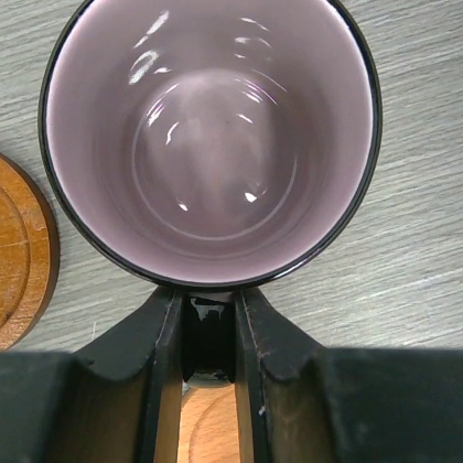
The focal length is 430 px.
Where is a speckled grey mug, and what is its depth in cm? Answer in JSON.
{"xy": [211, 101], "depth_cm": 14.3}
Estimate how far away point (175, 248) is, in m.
0.14
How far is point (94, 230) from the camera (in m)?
0.12
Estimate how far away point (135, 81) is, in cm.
13.4
